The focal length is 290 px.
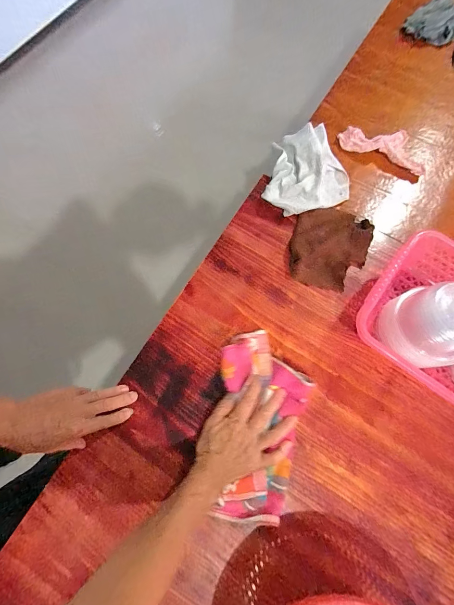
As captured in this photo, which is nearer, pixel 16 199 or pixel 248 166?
pixel 248 166

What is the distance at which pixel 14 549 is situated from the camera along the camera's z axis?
1.322 feet

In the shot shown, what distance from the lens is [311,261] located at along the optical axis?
509 mm

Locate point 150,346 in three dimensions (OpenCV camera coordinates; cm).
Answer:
(-12.8, 7.4, 48.9)

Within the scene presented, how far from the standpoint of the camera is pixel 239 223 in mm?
546

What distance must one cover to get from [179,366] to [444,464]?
42.0 centimetres

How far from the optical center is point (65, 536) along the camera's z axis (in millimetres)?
408

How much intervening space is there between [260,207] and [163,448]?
44.4 centimetres

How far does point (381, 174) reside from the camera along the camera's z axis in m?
0.565

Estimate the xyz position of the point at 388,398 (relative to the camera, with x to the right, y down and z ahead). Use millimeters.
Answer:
(250, 148, 453)

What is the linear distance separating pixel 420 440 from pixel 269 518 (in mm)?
250

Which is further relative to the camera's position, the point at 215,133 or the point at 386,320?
the point at 215,133

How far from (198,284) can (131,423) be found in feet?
0.805

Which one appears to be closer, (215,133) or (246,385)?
(246,385)

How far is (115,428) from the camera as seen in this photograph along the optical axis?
0.446 metres

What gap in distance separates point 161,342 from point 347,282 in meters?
0.333

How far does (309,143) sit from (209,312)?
366mm

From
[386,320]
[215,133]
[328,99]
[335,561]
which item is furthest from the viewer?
[215,133]

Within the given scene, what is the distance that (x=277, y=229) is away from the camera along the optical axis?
538mm

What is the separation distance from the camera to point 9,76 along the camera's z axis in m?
1.410

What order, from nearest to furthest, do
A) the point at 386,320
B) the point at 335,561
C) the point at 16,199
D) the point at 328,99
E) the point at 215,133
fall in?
the point at 335,561 < the point at 386,320 < the point at 328,99 < the point at 215,133 < the point at 16,199

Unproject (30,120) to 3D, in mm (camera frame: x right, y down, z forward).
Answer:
(-991, -923, 1479)

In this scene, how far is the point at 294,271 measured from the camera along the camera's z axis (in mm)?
513
